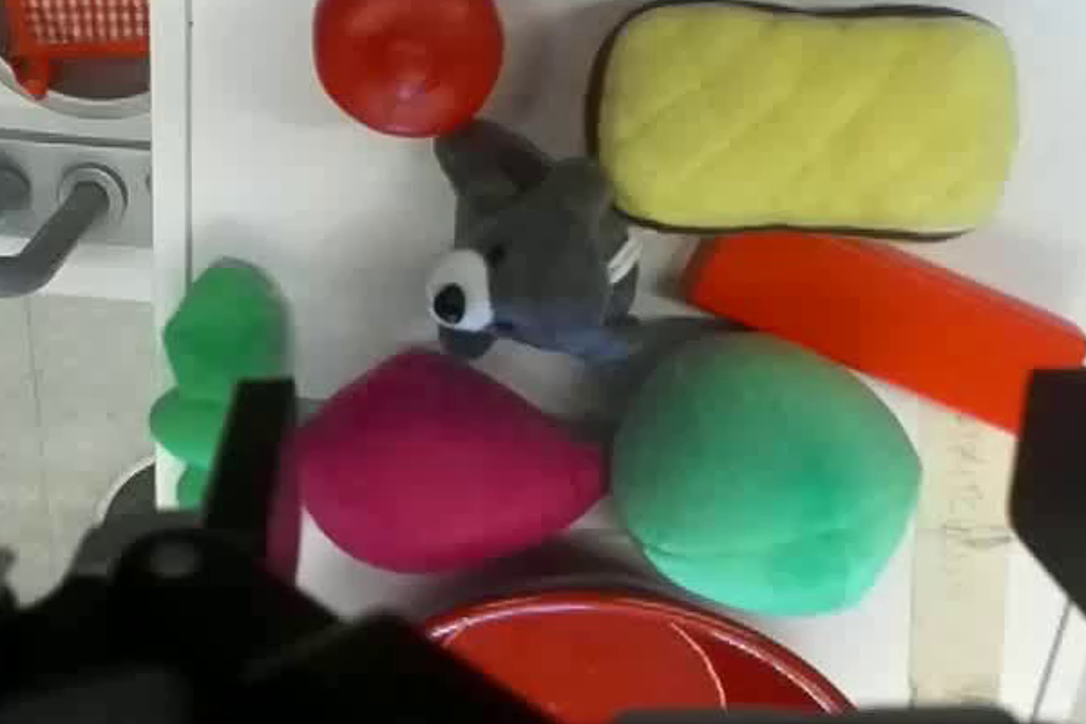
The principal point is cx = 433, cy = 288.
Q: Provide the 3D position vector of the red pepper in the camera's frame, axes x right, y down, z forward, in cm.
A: (-0.2, -5.0, 26.5)
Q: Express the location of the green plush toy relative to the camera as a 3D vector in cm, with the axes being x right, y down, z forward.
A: (7.4, 4.0, 28.4)
